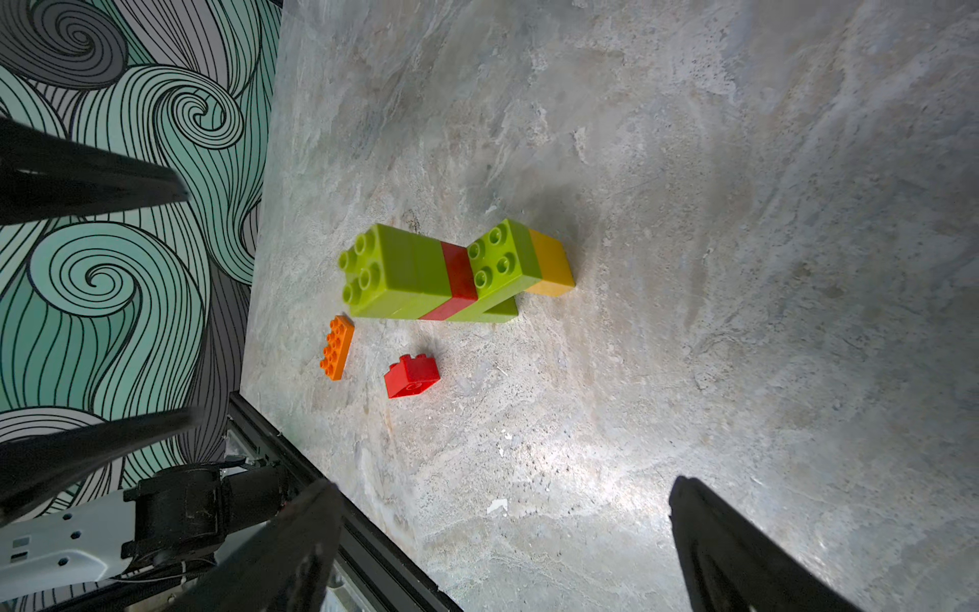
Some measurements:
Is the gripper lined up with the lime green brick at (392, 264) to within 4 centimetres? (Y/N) N
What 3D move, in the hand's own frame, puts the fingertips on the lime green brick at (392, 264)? left 5.0 centimetres, up 3.2 centimetres, forward 8.6 centimetres
